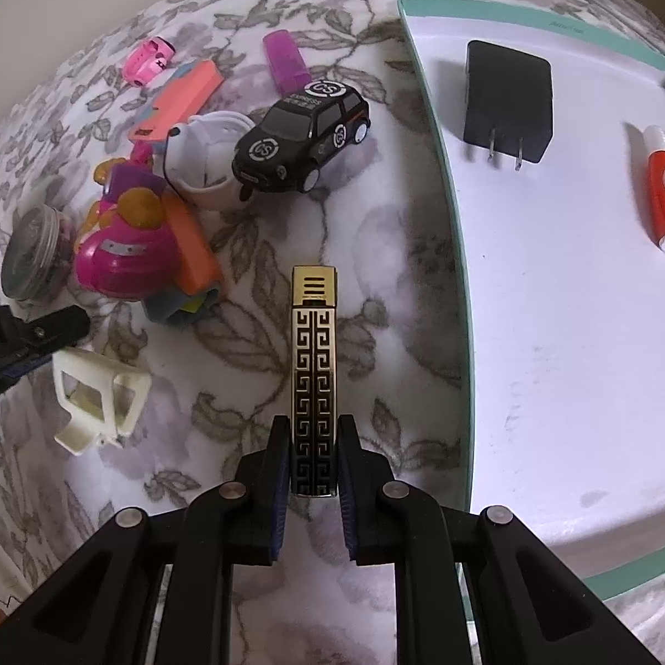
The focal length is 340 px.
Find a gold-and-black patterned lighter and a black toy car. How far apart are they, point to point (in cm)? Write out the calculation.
Gold-and-black patterned lighter: at (313, 304), depth ~ 11.5 cm
Black toy car: at (307, 128), depth ~ 11.2 cm
Difference in the image plane ~ 6.8 cm
Depth difference = 11.5 - 11.2 = 0.3 cm
Straight-line distance = sqrt(difference in the image plane**2 + depth difference**2) = sqrt(6.8**2 + 0.3**2) = 6.8 cm
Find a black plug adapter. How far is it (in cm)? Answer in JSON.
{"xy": [510, 118], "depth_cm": 9.6}
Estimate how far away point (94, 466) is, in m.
0.16
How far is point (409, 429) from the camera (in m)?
0.12
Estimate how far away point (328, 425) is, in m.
0.11
